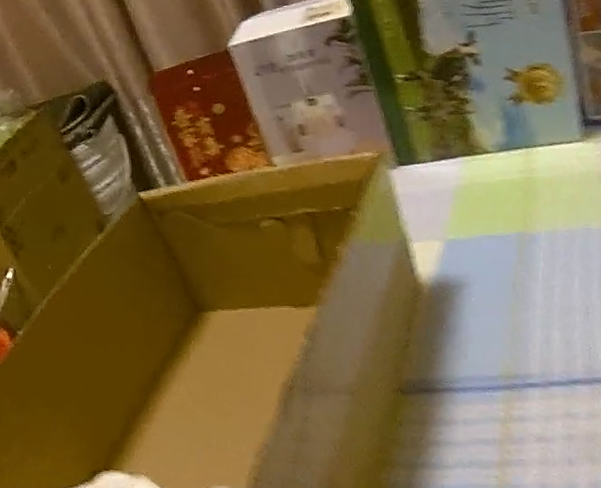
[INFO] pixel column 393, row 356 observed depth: 0.424 m.
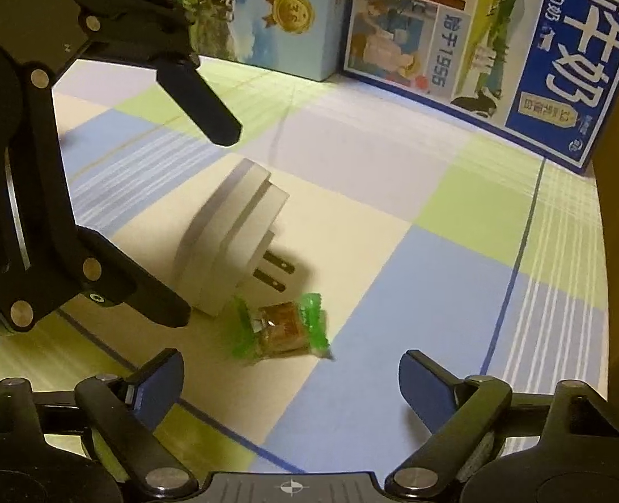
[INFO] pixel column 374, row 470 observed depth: 0.161 m.
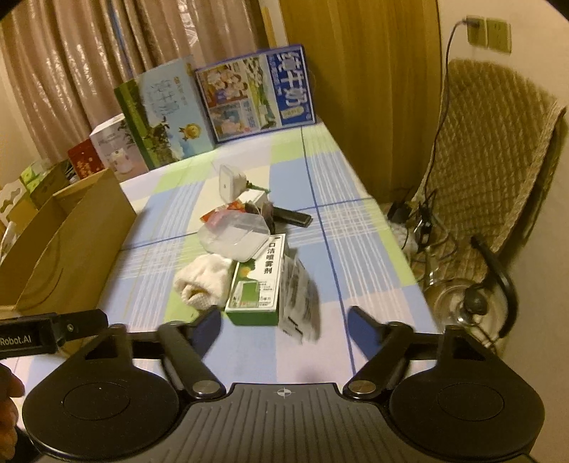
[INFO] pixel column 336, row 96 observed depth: 0.707 m.
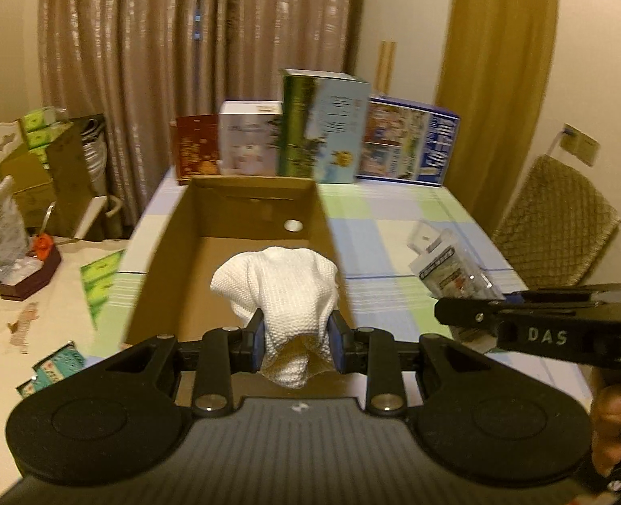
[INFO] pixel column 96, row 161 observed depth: 1.202 m.
